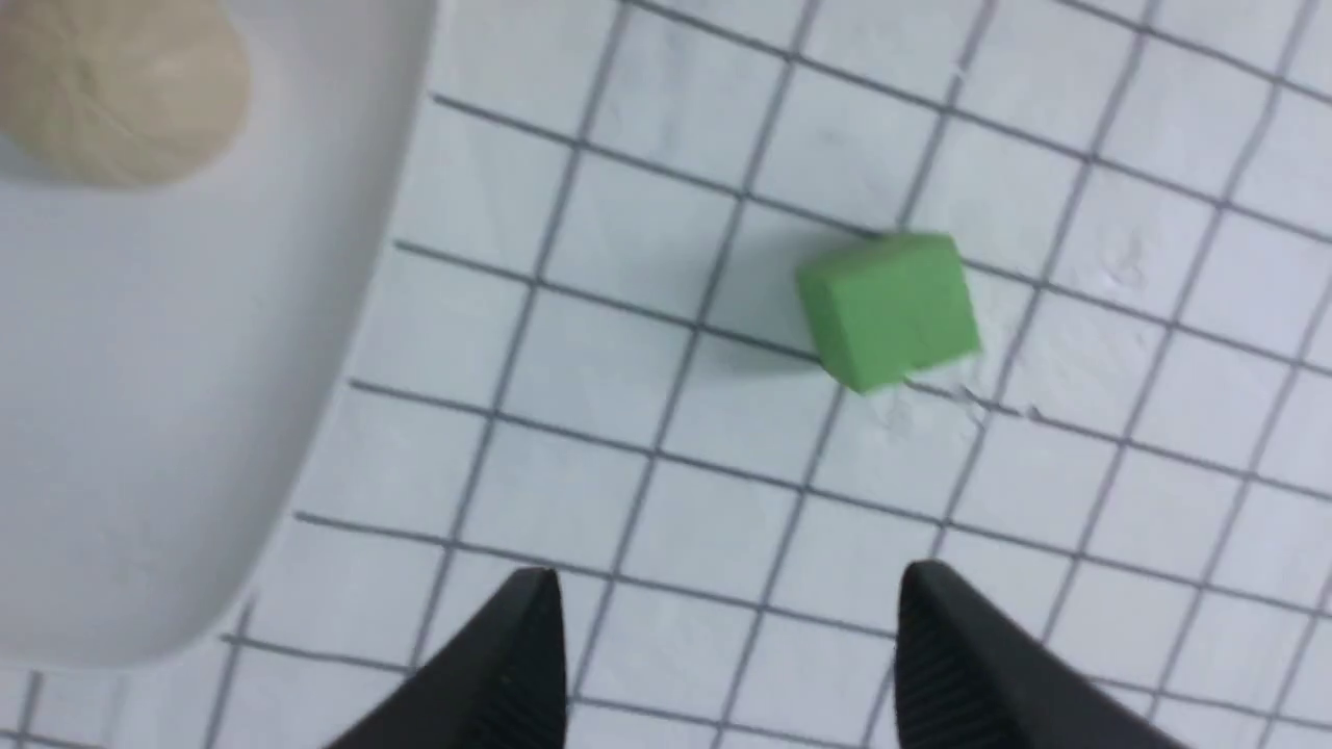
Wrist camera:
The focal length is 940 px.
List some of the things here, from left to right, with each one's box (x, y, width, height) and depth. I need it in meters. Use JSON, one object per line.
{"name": "beige round object", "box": [0, 0, 251, 186], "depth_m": 0.194}
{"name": "white plate", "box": [0, 0, 434, 668], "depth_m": 0.244}
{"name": "green cube", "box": [797, 234, 183, 159], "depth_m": 0.245}

